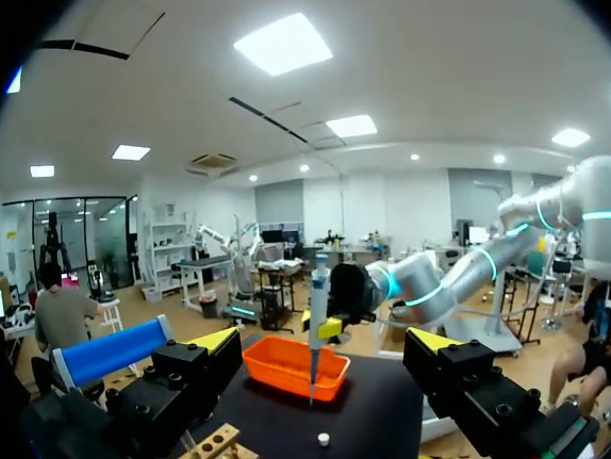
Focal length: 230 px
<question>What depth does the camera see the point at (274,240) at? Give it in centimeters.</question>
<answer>615.3 cm.</answer>
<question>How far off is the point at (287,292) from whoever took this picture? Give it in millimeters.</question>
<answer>3787 mm.</answer>
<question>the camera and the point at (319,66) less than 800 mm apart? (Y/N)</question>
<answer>N.</answer>
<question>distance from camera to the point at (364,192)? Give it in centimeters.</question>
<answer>504.8 cm.</answer>
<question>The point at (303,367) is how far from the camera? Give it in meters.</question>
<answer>0.625 m.</answer>
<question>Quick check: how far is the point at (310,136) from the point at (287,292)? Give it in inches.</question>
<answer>102.6 in.</answer>
